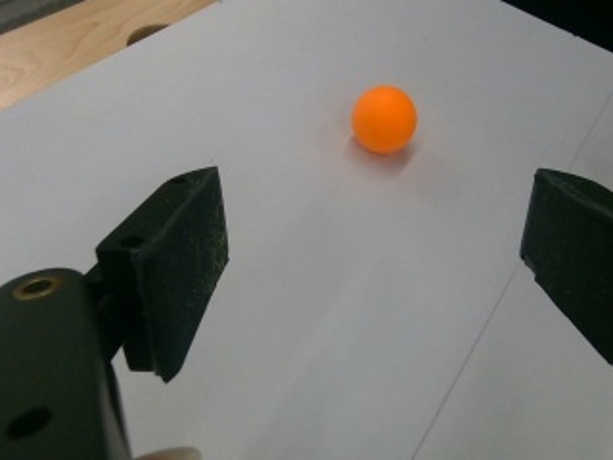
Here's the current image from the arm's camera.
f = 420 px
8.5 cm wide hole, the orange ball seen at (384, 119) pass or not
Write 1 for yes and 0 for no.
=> 1
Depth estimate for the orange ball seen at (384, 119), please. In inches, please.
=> 9.4
